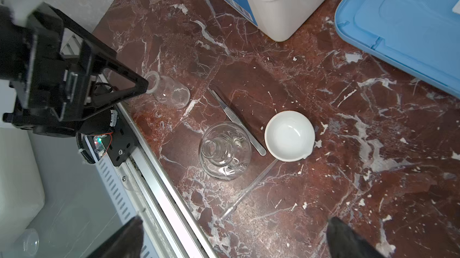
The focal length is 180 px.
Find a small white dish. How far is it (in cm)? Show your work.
Pixel: (289, 130)
Endpoints: (264, 136), (314, 136)
Size in the image = 314 - 264 = 50 px
Physical size ≈ 6.6 cm
Depth = focal length × physical size / size in the image = 180 × 6.6 / 50 = 23.8 cm
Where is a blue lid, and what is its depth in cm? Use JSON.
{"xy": [417, 13], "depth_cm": 23.6}
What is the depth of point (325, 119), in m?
0.26
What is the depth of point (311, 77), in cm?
27.7
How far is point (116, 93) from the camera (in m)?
0.20
